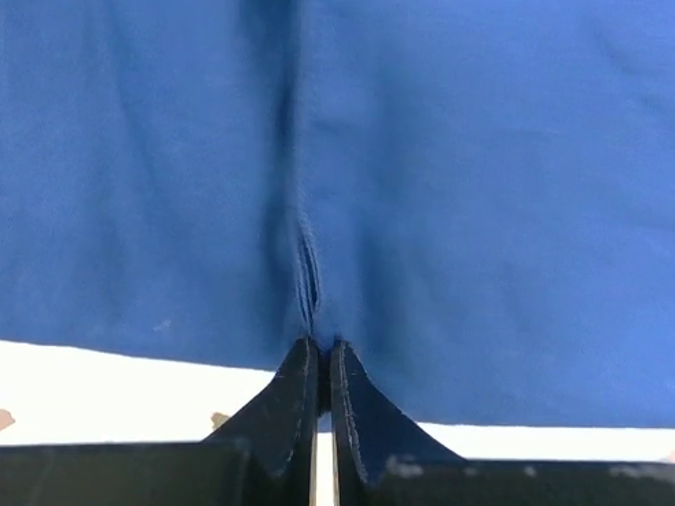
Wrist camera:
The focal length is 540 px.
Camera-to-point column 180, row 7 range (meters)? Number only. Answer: 0.142
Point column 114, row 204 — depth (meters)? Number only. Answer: 0.154
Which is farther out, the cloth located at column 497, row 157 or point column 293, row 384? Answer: cloth located at column 497, row 157
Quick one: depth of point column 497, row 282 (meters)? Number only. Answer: 0.172
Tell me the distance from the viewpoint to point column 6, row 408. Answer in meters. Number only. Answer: 0.179
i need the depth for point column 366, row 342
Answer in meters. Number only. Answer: 0.171
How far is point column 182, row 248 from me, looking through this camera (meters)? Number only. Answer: 0.160
